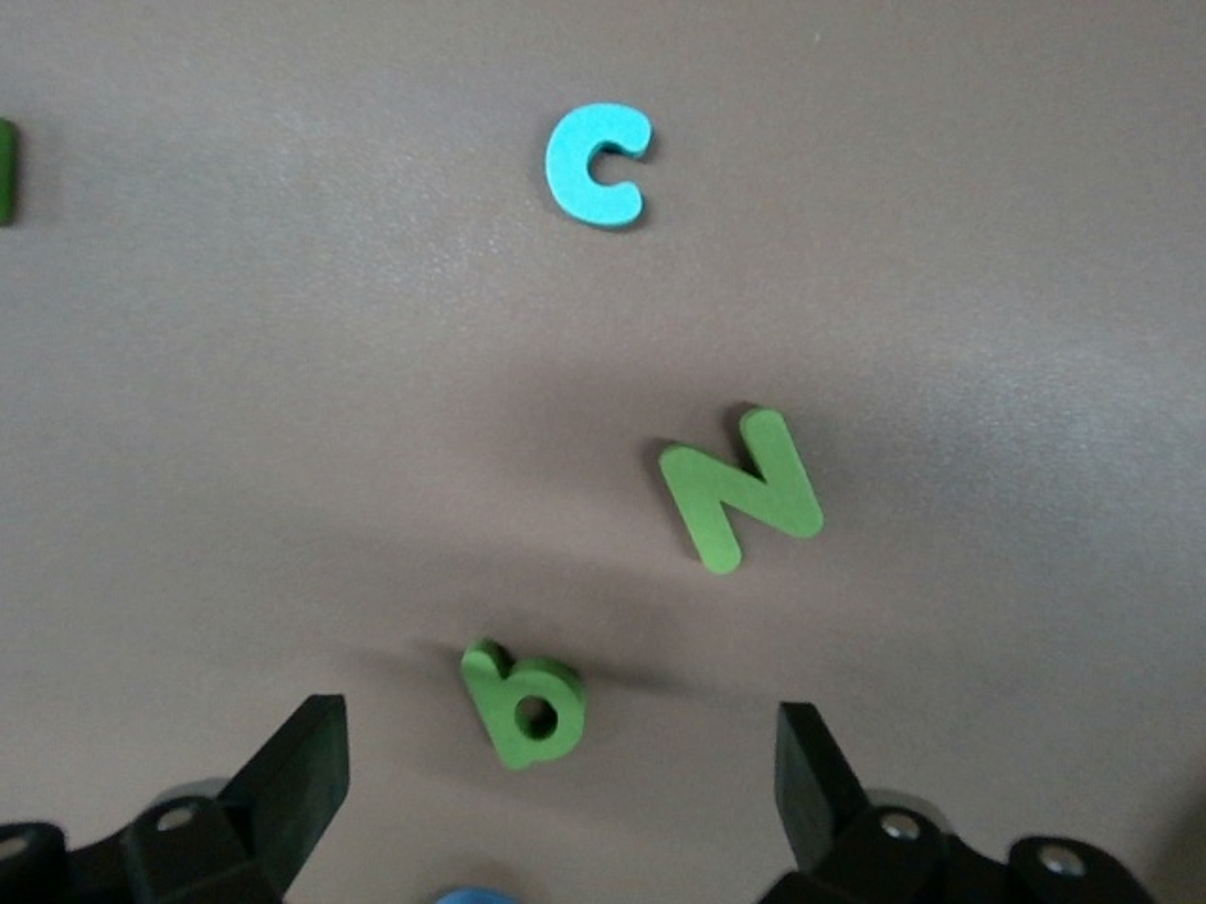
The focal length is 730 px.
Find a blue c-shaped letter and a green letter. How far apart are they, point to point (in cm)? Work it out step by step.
Blue c-shaped letter: at (596, 127), depth ≈ 15.3 cm
Green letter: at (705, 484), depth ≈ 16.6 cm
Gap in the image plane ≈ 8.0 cm
Depth gap = 16.6 − 15.3 = 1.3 cm
Straight-line distance = √(gap in the image plane² + depth gap²) = √(8.0² + 1.3²) = 8.1 cm
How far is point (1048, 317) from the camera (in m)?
0.165
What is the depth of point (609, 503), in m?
0.175
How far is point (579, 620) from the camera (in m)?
0.181
